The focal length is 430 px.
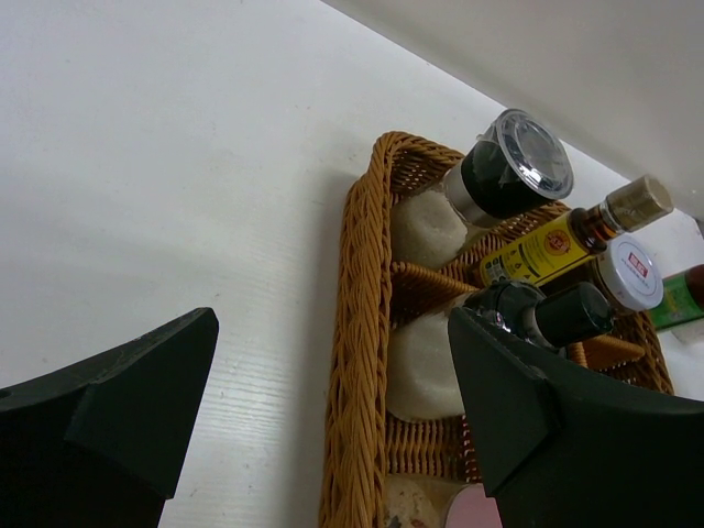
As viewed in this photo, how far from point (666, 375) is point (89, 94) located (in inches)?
19.43

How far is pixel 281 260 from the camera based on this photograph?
0.301 m

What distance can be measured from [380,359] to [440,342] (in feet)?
0.112

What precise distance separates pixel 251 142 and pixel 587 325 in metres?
0.263

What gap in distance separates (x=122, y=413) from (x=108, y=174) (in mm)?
224

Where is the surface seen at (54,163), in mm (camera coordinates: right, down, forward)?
(-174, -64, 255)

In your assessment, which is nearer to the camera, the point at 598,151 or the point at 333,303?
the point at 333,303

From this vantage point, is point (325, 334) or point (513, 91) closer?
point (325, 334)

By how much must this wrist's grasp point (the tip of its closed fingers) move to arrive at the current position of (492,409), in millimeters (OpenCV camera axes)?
(41, 18, -44)

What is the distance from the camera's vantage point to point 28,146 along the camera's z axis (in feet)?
0.824

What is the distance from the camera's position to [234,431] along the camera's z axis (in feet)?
0.785

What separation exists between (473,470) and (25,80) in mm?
380

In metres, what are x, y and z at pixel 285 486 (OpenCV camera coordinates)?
(-0.033, 0.122, 0.240)

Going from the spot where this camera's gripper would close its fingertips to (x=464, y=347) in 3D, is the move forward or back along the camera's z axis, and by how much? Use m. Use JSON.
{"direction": "back", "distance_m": 0.021}

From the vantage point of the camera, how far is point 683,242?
0.668 metres

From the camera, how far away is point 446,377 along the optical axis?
0.764 feet

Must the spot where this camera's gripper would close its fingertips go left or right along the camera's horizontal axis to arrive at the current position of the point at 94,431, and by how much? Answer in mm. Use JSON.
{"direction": "left", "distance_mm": 42}

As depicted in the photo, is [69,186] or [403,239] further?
[403,239]

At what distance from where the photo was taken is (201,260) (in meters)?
0.273

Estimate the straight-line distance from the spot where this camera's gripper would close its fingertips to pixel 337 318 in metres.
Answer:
0.150

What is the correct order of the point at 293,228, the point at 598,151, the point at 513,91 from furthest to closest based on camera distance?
the point at 598,151 → the point at 513,91 → the point at 293,228

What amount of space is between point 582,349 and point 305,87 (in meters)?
0.323

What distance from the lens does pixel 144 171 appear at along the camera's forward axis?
280mm

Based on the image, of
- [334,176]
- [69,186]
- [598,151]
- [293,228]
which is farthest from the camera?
[598,151]

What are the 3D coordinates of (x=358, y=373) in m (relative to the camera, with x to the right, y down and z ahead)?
(0.008, 0.057, 0.237)

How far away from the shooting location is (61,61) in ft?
0.935

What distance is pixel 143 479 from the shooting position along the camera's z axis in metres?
0.099
